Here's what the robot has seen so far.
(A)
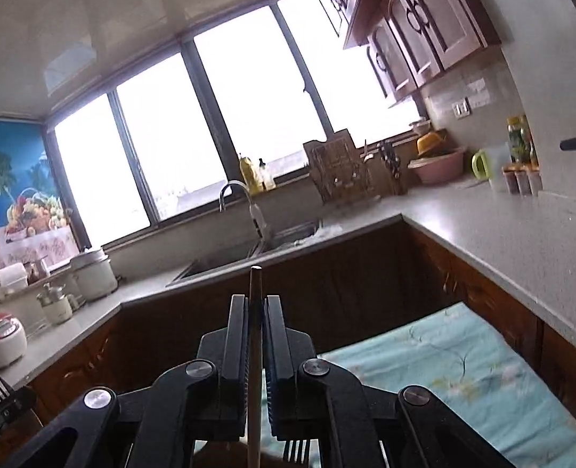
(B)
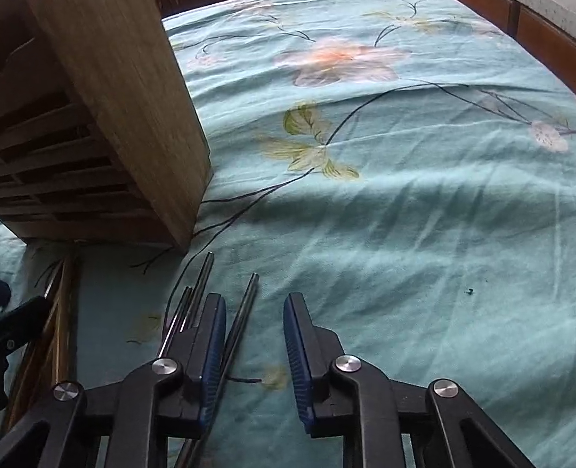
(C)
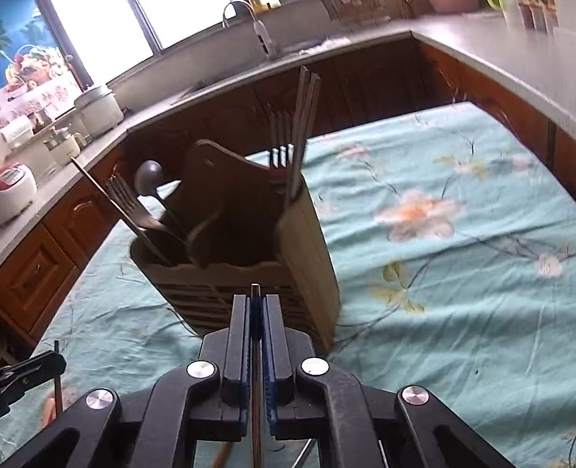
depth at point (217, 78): 1.65 m
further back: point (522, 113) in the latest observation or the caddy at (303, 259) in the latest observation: point (522, 113) in the latest observation
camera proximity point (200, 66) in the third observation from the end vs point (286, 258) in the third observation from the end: point (286, 258) in the third observation from the end
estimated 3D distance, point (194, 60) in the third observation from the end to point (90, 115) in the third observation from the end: 0.91 m
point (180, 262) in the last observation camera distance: 0.28 m
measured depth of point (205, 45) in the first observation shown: 1.90 m
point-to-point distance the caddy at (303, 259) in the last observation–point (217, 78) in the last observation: 1.71 m
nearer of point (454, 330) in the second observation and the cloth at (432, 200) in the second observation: point (454, 330) in the second observation
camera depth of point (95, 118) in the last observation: 1.65 m
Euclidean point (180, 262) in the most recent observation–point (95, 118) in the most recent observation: 1.87 m
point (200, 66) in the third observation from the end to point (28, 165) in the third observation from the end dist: 1.44 m
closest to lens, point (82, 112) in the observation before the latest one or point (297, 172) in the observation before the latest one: point (82, 112) in the observation before the latest one
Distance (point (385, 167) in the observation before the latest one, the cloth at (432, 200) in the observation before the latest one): 0.03 m
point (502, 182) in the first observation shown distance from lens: 0.98 m
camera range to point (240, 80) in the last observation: 1.26 m
